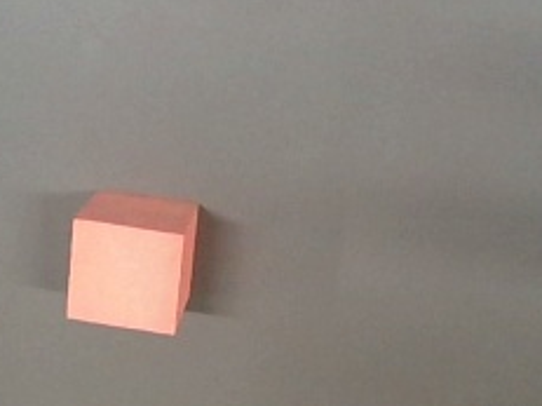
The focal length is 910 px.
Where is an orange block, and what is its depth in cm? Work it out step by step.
Position in the image: (132, 242)
Edges: (123, 326), (139, 196)
Apparent size = sqrt((139 - 123)^2 + (326 - 196)^2) = 131 px
True size ≈ 7.7 cm
Depth = focal length * true size / apparent size = 910 * 7.7 / 131 = 53.5 cm
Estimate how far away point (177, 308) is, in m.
0.51
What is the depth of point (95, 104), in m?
0.55
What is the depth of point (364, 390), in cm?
57.3
